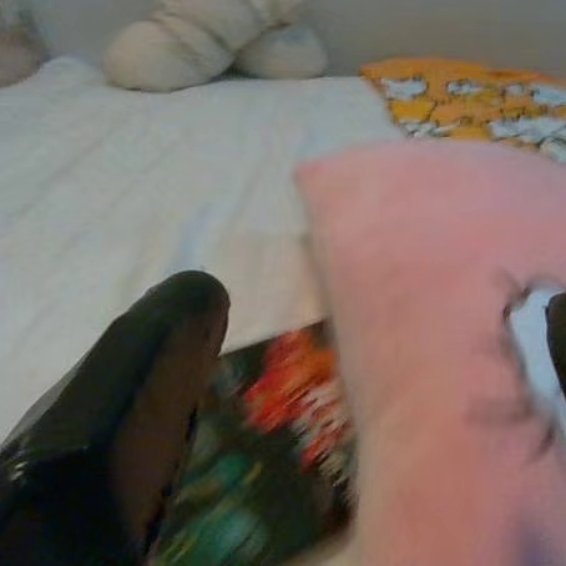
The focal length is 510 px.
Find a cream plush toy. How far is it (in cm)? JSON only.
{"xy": [210, 24], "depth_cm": 102.7}
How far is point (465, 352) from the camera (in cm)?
20.3
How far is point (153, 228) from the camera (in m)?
0.517
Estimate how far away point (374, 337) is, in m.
0.244
